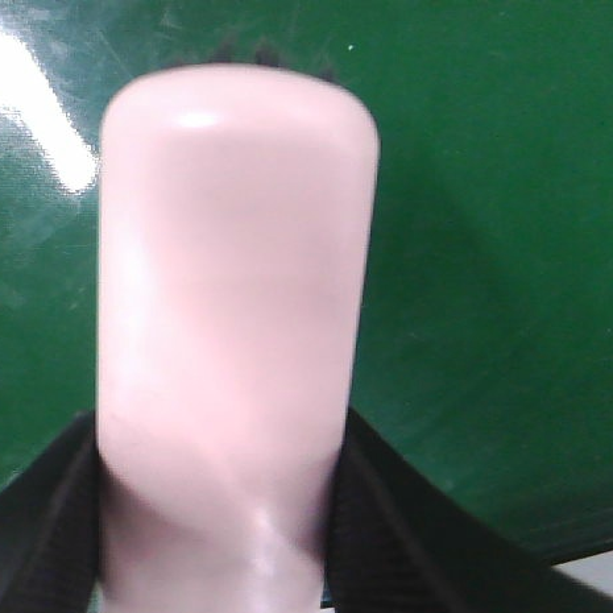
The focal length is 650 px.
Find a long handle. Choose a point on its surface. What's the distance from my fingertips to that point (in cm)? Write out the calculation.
Where the fingertips would meet: at (211, 456), depth ≈ 12.0 cm
Long handle: at (237, 168), depth ≈ 9.3 cm
Forward = object depth − fingertip depth = 9.3 − 12.0 = -2.7 cm
Right of the fingertips ≈ 0.4 cm
Down from the fingertips ≈ -4.8 cm
Total distance = √(forward² + right² + down²) = √((-2.7)² + 0.4² + (-4.8)²) = 5.5 cm
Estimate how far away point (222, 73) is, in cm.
9.7
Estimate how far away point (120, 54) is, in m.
0.231
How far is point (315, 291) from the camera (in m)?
0.100
